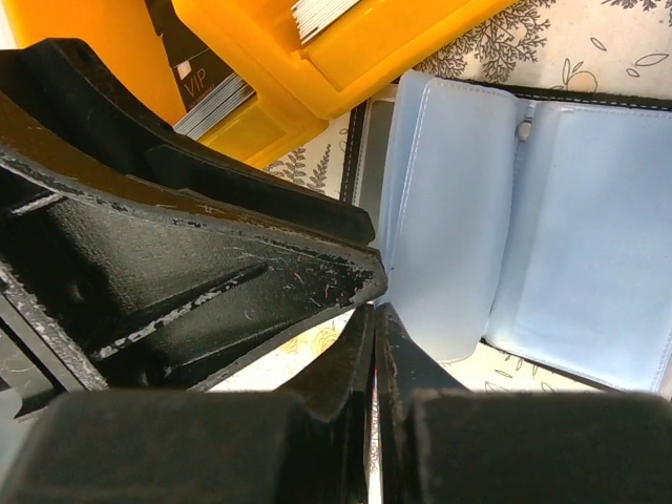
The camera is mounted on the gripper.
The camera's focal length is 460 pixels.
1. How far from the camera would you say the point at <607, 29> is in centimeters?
14.7 cm.
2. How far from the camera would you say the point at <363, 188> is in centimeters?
21.6 cm.
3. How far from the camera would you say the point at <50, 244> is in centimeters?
11.8 cm.
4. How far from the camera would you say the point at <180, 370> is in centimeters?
13.5 cm.
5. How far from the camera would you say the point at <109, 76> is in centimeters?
16.0 cm.
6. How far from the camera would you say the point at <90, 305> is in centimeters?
12.5 cm.
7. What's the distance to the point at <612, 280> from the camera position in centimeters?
14.9 cm.
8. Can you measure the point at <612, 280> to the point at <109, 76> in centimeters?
18.6 cm.
